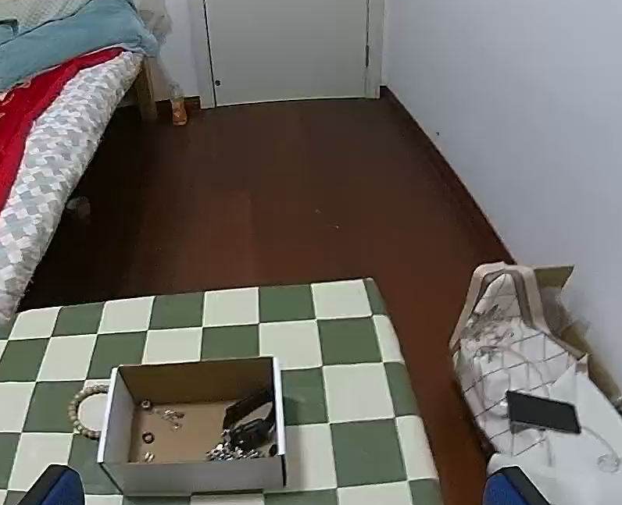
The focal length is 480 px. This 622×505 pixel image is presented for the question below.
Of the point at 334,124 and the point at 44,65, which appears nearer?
the point at 44,65

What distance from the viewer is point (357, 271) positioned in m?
1.395

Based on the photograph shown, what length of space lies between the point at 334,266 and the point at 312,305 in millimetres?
756

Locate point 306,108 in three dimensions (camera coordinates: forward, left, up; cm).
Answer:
(236.8, 1.5, 73.0)

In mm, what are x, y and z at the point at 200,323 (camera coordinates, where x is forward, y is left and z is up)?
(627, 147, -93)

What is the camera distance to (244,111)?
2359 mm

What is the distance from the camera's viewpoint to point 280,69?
2341mm

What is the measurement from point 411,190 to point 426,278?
0.495m

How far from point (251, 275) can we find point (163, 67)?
1.438 metres

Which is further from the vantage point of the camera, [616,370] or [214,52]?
[214,52]

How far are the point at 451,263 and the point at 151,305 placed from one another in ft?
3.352

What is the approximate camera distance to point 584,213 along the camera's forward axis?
961 mm

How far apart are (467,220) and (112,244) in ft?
3.925

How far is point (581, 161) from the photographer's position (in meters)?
0.952

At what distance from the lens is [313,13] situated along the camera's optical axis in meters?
2.169

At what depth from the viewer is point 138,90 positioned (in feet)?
7.260

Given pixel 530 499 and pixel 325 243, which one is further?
pixel 325 243

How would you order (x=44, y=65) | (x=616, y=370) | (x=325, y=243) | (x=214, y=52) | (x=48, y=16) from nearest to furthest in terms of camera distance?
(x=616, y=370)
(x=325, y=243)
(x=44, y=65)
(x=48, y=16)
(x=214, y=52)

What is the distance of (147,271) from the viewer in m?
1.388

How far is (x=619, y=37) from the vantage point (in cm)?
74.5

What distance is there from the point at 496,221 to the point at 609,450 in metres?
0.863

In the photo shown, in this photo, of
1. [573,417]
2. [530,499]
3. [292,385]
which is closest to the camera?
[530,499]

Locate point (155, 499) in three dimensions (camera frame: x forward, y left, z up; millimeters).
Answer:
(429, 159, -250)
